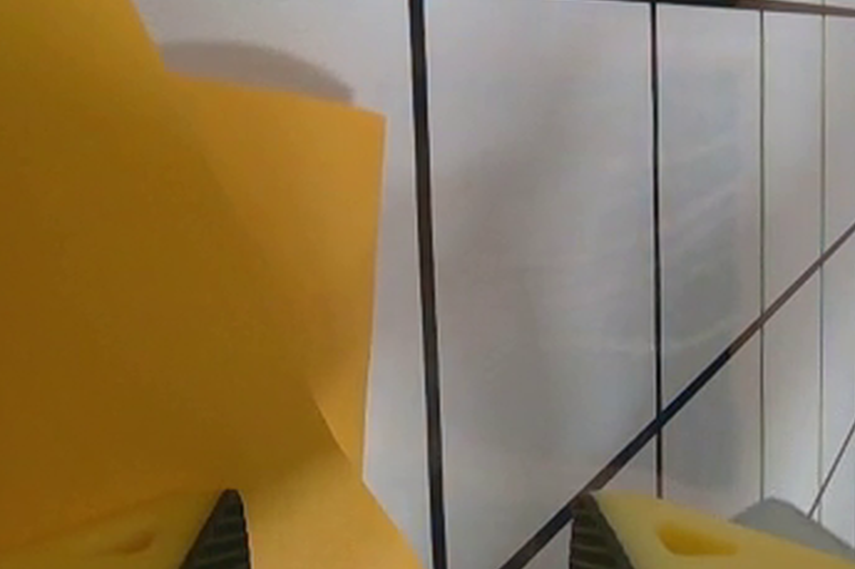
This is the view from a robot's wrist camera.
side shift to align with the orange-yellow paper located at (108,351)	left by 2.8 cm
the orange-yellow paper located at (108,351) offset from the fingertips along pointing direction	0.6 cm
